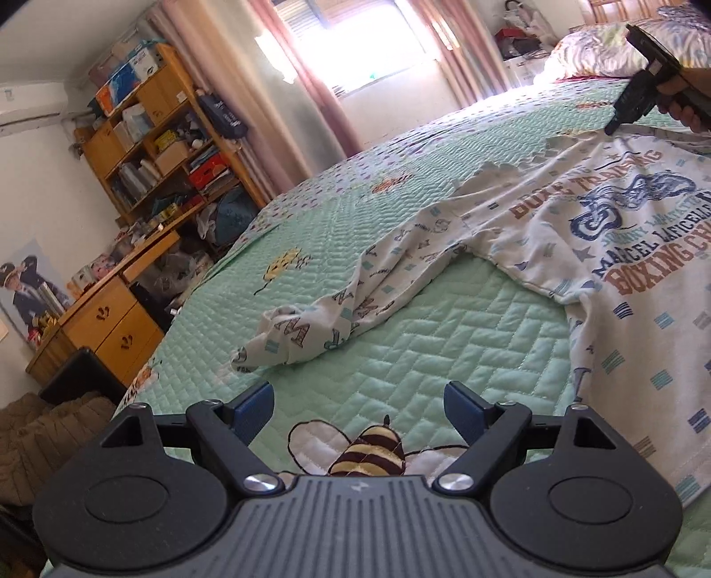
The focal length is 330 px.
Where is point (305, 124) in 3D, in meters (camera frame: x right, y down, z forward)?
(-0.377, -1.272, 2.044)

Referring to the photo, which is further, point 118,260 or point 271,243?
point 118,260

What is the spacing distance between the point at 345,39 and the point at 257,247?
267.9cm

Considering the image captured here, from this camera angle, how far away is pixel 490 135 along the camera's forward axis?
0.675 metres

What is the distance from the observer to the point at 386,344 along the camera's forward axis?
0.267 metres

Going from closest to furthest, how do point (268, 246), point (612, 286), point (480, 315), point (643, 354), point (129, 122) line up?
point (643, 354) → point (612, 286) → point (480, 315) → point (268, 246) → point (129, 122)

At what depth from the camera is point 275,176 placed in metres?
2.165

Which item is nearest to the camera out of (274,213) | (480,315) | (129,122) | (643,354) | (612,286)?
(643,354)

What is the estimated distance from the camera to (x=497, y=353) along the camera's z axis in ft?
0.656

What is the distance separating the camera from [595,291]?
0.596ft

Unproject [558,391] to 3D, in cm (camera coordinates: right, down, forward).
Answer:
(10.8, 4.6, 15.4)

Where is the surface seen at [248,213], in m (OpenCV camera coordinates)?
(-0.758, -0.639, 2.100)

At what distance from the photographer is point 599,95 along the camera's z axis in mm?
625

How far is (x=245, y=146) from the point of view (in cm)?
202.5

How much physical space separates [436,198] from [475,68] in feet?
7.170

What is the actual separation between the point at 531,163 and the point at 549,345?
0.370m

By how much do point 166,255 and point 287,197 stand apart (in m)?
1.095

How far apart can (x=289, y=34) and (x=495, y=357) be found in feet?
8.397

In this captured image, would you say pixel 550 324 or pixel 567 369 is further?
pixel 550 324

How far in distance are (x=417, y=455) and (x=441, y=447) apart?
0.014 meters

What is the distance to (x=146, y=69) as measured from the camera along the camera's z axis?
144.8 centimetres

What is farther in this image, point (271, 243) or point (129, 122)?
point (129, 122)

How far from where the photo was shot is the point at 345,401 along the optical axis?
238mm
